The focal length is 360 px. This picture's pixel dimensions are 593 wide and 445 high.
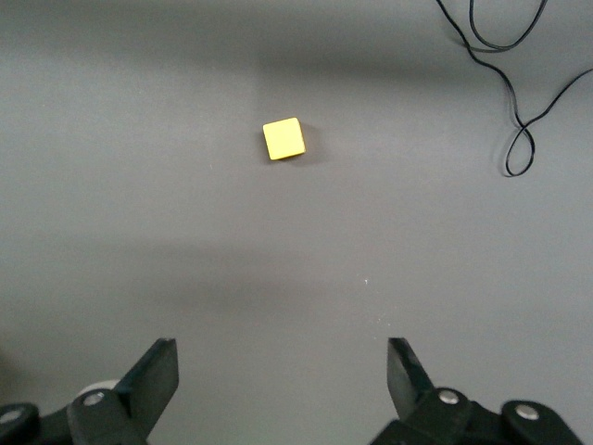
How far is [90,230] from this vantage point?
602 mm

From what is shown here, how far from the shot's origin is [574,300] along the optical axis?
573 millimetres

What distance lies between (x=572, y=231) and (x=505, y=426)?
59.2 centimetres

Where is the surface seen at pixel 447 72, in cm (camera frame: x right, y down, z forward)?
(21.9, -22.4, 52.6)

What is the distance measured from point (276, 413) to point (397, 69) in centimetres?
60.8

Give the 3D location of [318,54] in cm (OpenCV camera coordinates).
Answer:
(2.9, -25.3, 53.3)

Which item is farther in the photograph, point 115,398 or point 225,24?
point 225,24

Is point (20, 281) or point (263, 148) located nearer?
point (263, 148)

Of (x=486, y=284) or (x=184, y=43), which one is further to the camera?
(x=486, y=284)

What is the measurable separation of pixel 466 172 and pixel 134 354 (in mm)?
640

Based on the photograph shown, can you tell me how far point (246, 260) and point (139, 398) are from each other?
47.8cm

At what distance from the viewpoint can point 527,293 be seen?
1.890 feet

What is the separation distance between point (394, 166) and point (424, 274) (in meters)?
0.183

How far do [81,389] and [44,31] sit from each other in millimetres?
613

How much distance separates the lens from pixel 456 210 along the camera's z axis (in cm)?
56.0

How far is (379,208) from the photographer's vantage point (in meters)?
0.567

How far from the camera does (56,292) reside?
0.625m

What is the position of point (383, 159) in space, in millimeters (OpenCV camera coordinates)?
(130, -99, 553)

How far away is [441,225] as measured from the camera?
56.6cm

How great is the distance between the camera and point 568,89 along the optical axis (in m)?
0.520

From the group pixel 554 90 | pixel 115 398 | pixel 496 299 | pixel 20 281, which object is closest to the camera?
pixel 115 398

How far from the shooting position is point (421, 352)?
604 mm

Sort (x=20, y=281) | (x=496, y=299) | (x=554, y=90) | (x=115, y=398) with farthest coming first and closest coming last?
(x=20, y=281) > (x=496, y=299) > (x=554, y=90) > (x=115, y=398)
